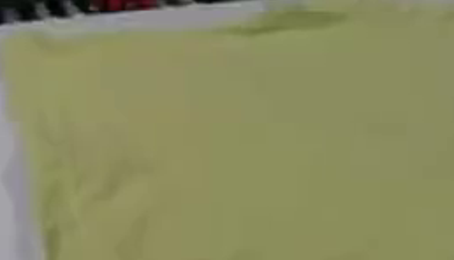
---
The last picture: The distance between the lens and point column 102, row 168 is 31.9 cm.
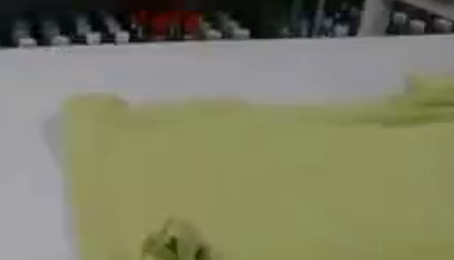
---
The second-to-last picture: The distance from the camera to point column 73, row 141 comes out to 34.3 cm.
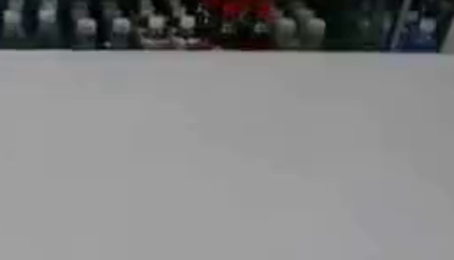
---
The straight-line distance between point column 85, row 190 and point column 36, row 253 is 6.0 cm.
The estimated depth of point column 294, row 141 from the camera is 40.5 cm.
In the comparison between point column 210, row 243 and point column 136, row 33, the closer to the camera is point column 210, row 243.
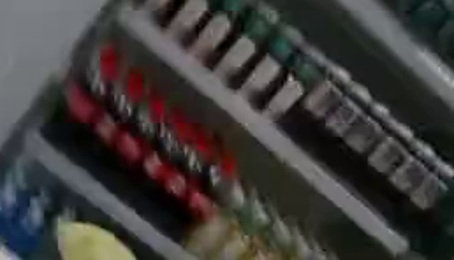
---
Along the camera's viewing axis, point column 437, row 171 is 152.0 cm out.
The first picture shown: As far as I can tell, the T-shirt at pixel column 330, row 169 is 33.5 cm from the camera.
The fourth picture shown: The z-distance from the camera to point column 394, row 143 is 147.8 cm.
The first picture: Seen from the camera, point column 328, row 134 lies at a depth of 37.0 cm.
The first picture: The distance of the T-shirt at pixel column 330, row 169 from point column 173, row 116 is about 10.5 cm.
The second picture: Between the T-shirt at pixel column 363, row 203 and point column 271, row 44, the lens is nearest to the T-shirt at pixel column 363, row 203.
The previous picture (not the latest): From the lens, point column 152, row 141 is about 37.7 cm away.
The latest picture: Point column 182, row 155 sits 136.4 cm from the camera.
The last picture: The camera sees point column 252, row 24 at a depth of 136.8 cm.
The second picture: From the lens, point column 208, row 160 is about 36.7 cm away.
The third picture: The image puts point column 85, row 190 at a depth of 31.7 cm.
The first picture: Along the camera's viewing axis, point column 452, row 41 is 51.3 cm out.
